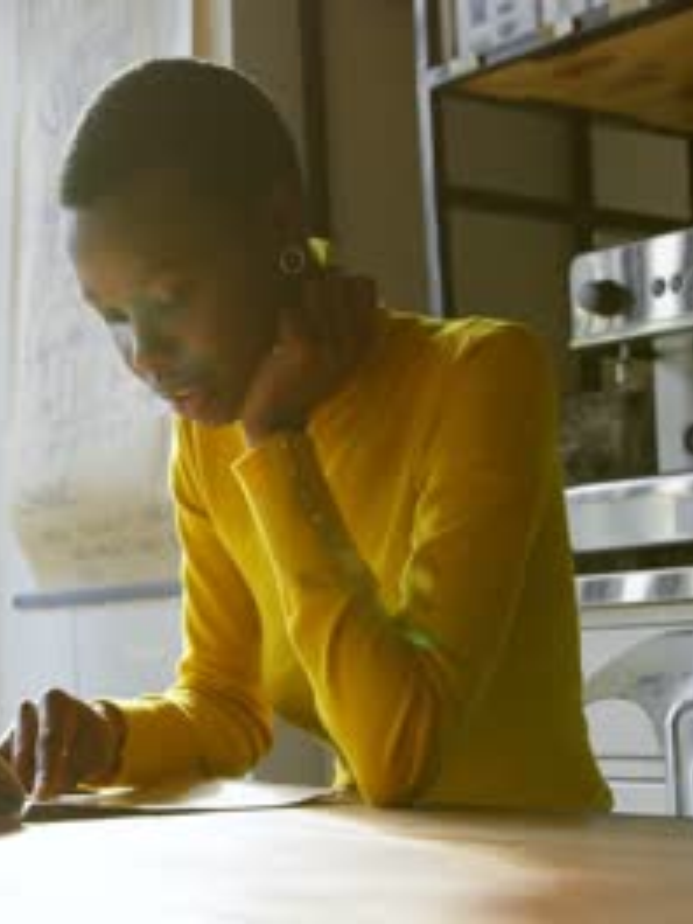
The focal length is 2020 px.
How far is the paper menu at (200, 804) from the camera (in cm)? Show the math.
Opposite edges: (24, 810), (335, 792)
Real size ≈ 20.9 cm
Apparent size = sqrt((335 - 24)^2 + (810 - 792)^2) = 312 px
Distance from the camera = focal length * real size / apparent size = 2020 * 20.9 / 312 = 135.3 cm
